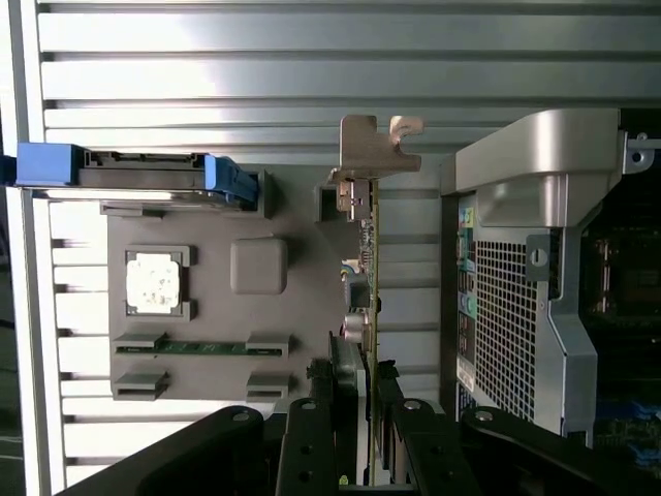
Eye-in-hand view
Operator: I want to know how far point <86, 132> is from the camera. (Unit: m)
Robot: 0.355 m
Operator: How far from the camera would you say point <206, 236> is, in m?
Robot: 0.353 m
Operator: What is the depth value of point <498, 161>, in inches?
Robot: 9.2 in
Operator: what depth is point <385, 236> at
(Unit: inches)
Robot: 14.2 in
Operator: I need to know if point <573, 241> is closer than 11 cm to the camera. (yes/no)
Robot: no
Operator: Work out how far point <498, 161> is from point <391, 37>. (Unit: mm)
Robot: 185 mm
